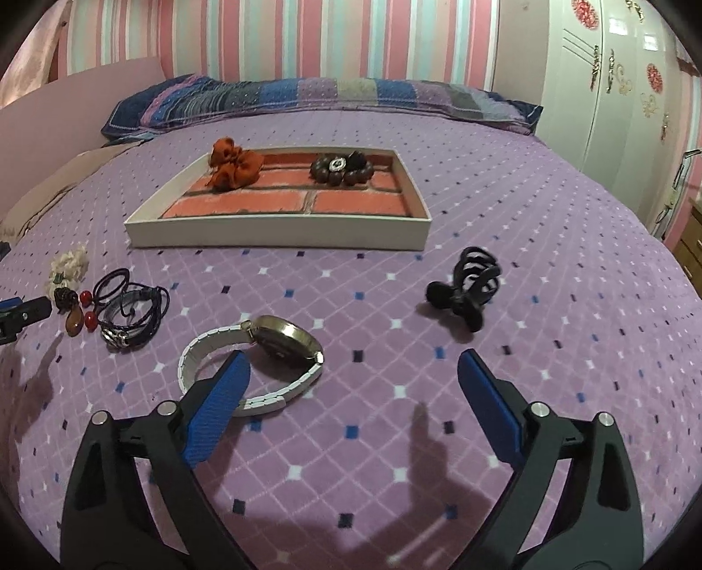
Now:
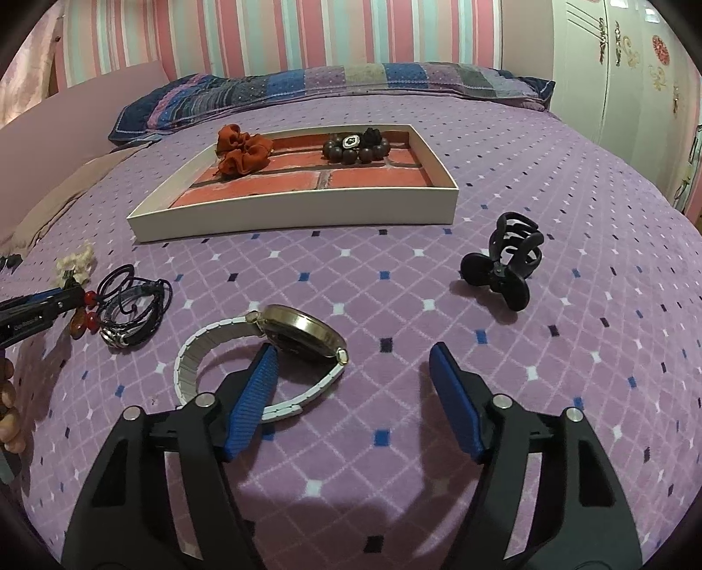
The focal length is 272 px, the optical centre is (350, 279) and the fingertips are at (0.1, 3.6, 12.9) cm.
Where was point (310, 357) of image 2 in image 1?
[293, 363]
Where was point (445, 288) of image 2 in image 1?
[411, 309]
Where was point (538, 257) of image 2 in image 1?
[497, 285]
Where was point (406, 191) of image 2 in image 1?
[383, 221]
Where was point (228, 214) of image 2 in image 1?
[221, 229]
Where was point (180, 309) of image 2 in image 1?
[176, 315]
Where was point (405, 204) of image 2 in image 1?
[381, 232]
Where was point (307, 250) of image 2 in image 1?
[293, 269]
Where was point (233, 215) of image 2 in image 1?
[225, 230]
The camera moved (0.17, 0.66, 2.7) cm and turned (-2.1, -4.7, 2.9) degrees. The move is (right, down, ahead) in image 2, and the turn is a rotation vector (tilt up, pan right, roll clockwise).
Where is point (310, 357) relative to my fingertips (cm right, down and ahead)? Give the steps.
Match in image 1: (293, 363)
Lens distortion: too large to triangulate
Estimated depth: about 12.8 cm
Right of the camera: about -2.0 cm
Down from the camera: about 3.8 cm
From the fingertips = (right, down, depth) - fingertips = (-2.0, 3.8, 12.8) - (0.1, 3.6, 12.9) = (-2.1, 0.2, -0.1) cm
Would the fingertips close on that exact spot? maybe
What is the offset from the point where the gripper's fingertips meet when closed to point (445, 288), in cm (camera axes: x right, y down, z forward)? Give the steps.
Match in image 1: (411, 309)
Lens distortion: small
Corrected for the turn = (411, 309) rotated by (2.1, 4.7, -2.9) degrees = (436, 296)
Disparity in x = 436 - 445 = -9 px, too small to triangulate
Estimated depth: about 16.4 cm
Right of the camera: about 6.0 cm
Down from the camera: about 0.6 cm
From the fingertips = (right, down, depth) - fingertips = (6.0, 0.6, 16.4) - (0.1, 3.6, 12.9) = (5.9, -3.0, 3.5) cm
Would the fingertips close on that exact spot? no
